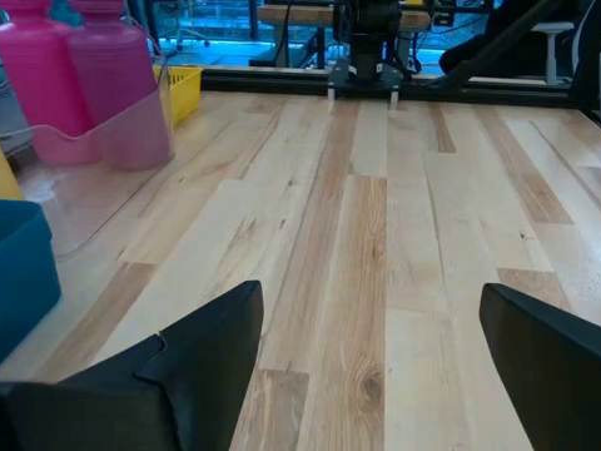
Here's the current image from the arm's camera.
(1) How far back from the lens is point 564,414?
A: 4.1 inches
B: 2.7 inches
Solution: B
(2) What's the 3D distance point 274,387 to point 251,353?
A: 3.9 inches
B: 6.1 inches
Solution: B
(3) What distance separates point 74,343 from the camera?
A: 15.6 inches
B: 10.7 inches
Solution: B
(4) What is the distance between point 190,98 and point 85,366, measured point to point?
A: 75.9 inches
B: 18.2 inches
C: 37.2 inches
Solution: B
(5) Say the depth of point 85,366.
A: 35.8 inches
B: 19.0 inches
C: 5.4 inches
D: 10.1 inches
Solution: D
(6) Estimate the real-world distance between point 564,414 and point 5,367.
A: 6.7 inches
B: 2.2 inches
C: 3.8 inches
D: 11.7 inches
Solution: D
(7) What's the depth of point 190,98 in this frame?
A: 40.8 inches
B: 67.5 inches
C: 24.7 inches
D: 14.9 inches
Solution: C
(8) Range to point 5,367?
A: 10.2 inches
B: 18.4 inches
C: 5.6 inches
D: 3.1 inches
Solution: A
